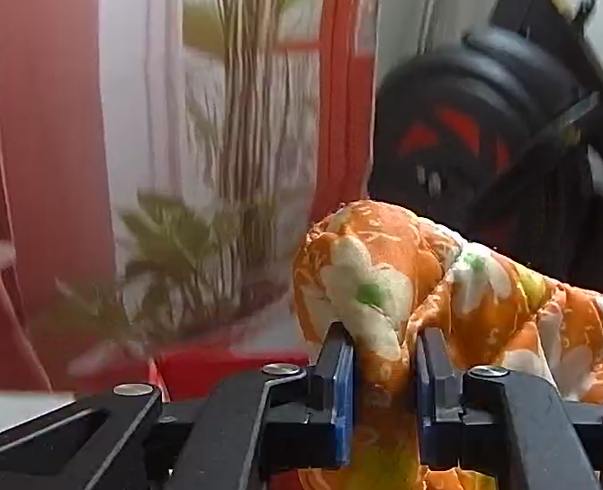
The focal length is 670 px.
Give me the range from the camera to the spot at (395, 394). 13.5cm
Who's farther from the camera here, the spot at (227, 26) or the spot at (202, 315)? The spot at (202, 315)
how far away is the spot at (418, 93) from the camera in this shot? 100.8cm
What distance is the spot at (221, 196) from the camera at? 72.6cm
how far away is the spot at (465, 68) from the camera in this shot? 93.0cm
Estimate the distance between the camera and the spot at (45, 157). 58.4cm
